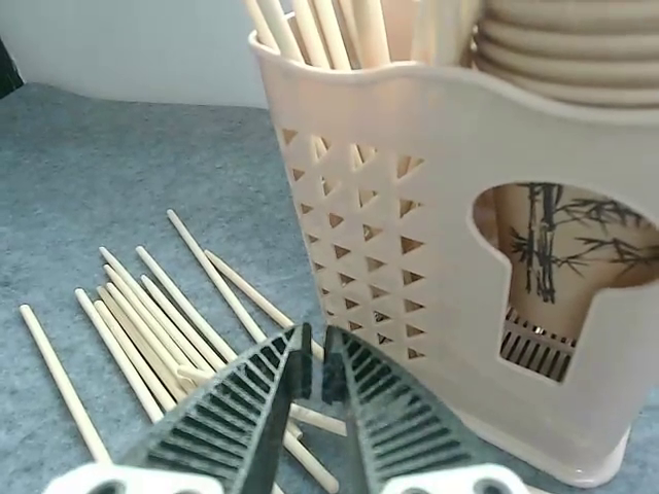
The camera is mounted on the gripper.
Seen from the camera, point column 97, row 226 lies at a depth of 36.1 cm.
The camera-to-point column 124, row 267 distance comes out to 31.8 cm.
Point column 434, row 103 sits 11.6 cm from the camera.
